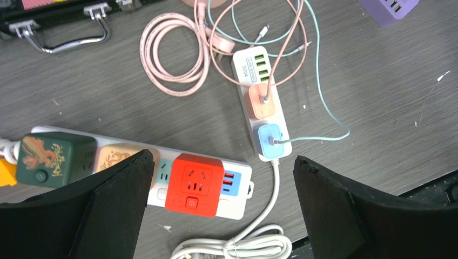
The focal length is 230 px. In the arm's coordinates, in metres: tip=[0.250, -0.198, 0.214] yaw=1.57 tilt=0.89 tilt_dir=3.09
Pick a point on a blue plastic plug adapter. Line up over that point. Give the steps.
Blue plastic plug adapter: at (268, 132)
Where the gripper would land: (217, 144)
Gap right in the image ≈ 0.060 m
Gap up in the image ≈ 0.018 m
Image right, in the arm's axes = (cos(yaw), sin(yaw)) = (cos(1.57), sin(1.57)) = (0.001, 1.000)
Image up, in the arm's axes = (-sin(yaw), cos(yaw)) = (-1.000, 0.001)
Move = gap right · image right + gap up · image up = 0.060 · (0.001, 1.000) + 0.018 · (-1.000, 0.001) = (-0.018, 0.060) m
Target = tip + move = (0.250, -0.198) + (-0.018, 0.060) = (0.232, -0.138) m
Length of the move = √((-0.018)² + 0.060²) = 0.063 m
Lined up to begin with (within 0.02 m)? 0.063 ≥ 0.02, so no
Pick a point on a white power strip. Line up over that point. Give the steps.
White power strip: at (234, 195)
Where the gripper would land: (217, 144)
Gap right in the image ≈ 0.024 m
Gap up in the image ≈ -0.070 m
Image right, in the arm's axes = (cos(yaw), sin(yaw)) = (cos(1.57), sin(1.57)) = (0.001, 1.000)
Image up, in the arm's axes = (-sin(yaw), cos(yaw)) = (-1.000, 0.001)
Move = gap right · image right + gap up · image up = 0.024 · (0.001, 1.000) + (-0.070) · (-1.000, 0.001) = (0.070, 0.024) m
Target = tip + move = (0.250, -0.198) + (0.070, 0.024) = (0.320, -0.174) m
Length of the move = √(0.070² + 0.024²) = 0.074 m
Lined up to begin with (within 0.02 m)? 0.074 ≥ 0.02, so no
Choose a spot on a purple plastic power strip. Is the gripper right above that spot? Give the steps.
Purple plastic power strip: at (386, 11)
Where the gripper would land: (217, 144)
Gap right in the image ≈ 0.245 m
Gap up in the image ≈ 0.196 m
Image right, in the arm's axes = (cos(yaw), sin(yaw)) = (cos(1.57), sin(1.57)) = (0.001, 1.000)
Image up, in the arm's axes = (-sin(yaw), cos(yaw)) = (-1.000, 0.001)
Move = gap right · image right + gap up · image up = 0.245 · (0.001, 1.000) + 0.196 · (-1.000, 0.001) = (-0.196, 0.245) m
Target = tip + move = (0.250, -0.198) + (-0.196, 0.245) = (0.054, 0.047) m
Length of the move = √((-0.196)² + 0.245²) = 0.314 m
Lined up (within 0.02 m)? 0.314 ≥ 0.02, so no
